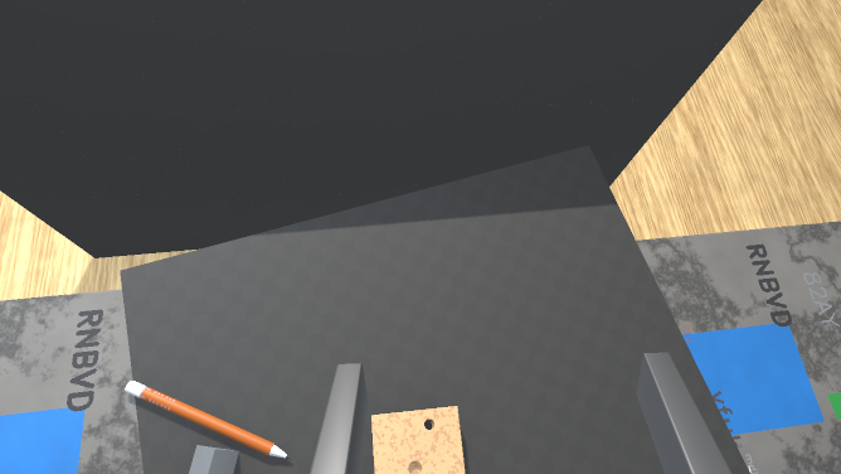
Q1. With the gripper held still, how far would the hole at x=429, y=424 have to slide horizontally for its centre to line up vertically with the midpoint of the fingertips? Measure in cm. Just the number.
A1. 1

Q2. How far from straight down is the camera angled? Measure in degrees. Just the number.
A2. 21

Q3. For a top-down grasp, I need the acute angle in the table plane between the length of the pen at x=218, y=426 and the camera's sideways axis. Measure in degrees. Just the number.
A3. 22

